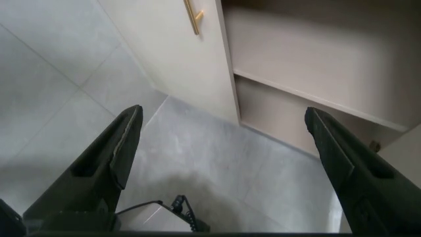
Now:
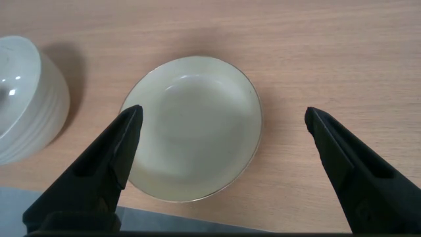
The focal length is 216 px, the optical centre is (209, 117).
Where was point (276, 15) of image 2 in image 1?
out of view
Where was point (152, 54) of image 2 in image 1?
out of view
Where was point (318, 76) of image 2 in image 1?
out of view
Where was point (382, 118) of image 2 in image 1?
out of view
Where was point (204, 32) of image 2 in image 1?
out of view
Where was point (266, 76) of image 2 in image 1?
out of view
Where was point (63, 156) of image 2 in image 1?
out of view
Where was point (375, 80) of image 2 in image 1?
out of view
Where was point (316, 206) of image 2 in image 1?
out of view
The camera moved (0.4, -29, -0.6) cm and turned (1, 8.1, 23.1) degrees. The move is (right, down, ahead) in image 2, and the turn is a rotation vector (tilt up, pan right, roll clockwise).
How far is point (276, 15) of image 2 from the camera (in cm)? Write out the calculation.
In image 1: out of view, so can't triangulate
Depth by eye ~ 24.9 cm
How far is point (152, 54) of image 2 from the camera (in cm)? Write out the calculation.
In image 1: out of view, so can't triangulate
Depth by eye ~ 27.1 cm
